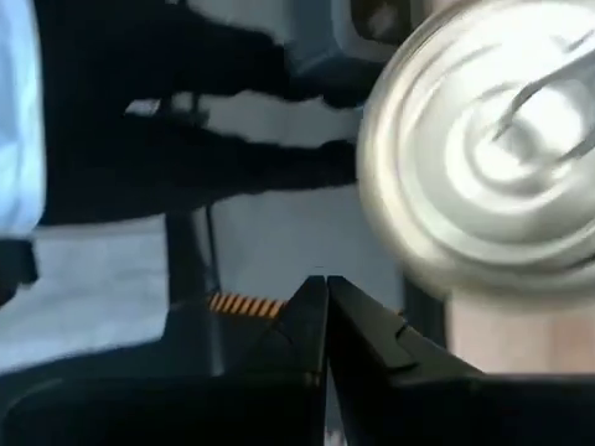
Please estimate how far pixel x=358, y=27 lies from pixel x=569, y=345. Use centimeters. Reply in plain English. Answer: Taking depth into account, pixel x=358, y=27 and pixel x=569, y=345 are 13.2 cm apart.
whats closer to the camera pixel x=394, y=207 or pixel x=567, y=280
Reply in plain English. Answer: Of pixel x=394, y=207 and pixel x=567, y=280, the one in front from the camera's view is pixel x=567, y=280.
Looking at this photo, what's the depth of pixel x=569, y=345? Use centimeters. Reply in plain English. Answer: Judging by eye, pixel x=569, y=345 is 14.2 cm from the camera.
What's farther from the viewpoint: pixel x=558, y=238 or pixel x=358, y=27? Reply in plain English. Answer: Of pixel x=558, y=238 and pixel x=358, y=27, the more distant from the viewpoint is pixel x=358, y=27.
Less than 3.3 cm from the camera: is that where pixel x=299, y=326 is? Return a boolean. Answer: false
